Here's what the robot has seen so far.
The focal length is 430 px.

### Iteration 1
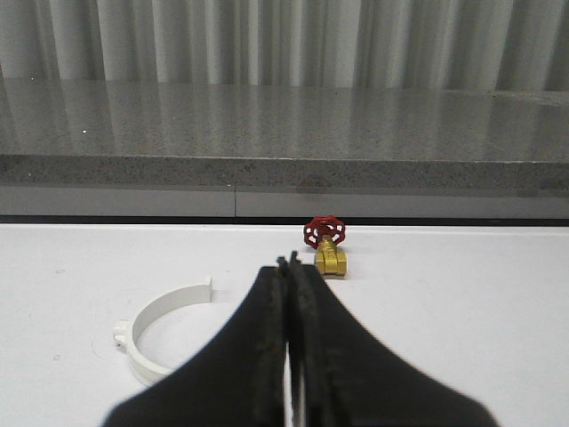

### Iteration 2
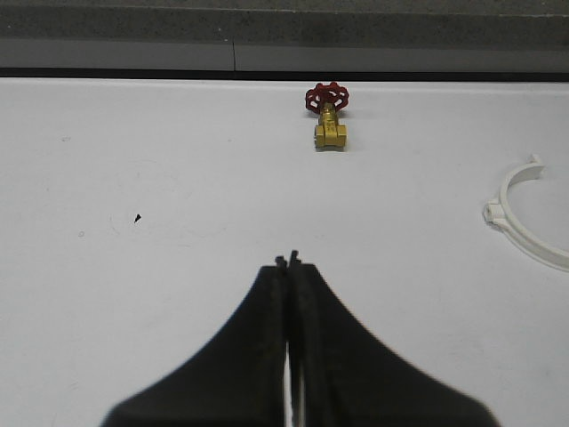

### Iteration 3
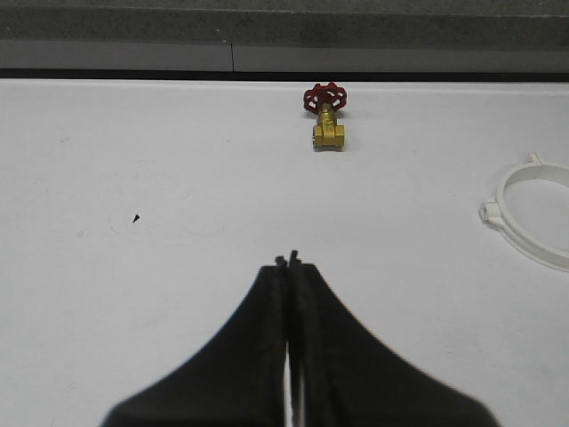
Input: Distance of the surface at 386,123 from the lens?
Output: About 52.5 cm
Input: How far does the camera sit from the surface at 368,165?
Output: About 47.8 cm
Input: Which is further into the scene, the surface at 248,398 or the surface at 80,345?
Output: The surface at 80,345
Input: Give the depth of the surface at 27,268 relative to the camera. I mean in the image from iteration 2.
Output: About 38.2 cm
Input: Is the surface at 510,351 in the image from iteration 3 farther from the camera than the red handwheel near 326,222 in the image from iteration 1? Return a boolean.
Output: False
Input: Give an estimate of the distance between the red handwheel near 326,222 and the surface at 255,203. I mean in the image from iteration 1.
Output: About 12.1 cm
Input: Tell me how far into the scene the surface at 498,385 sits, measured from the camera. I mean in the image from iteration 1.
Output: About 34.6 cm
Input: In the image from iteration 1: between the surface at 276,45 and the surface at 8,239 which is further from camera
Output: The surface at 276,45
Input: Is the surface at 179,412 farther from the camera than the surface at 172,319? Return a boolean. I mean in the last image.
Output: False
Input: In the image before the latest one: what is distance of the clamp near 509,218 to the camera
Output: About 41.0 cm
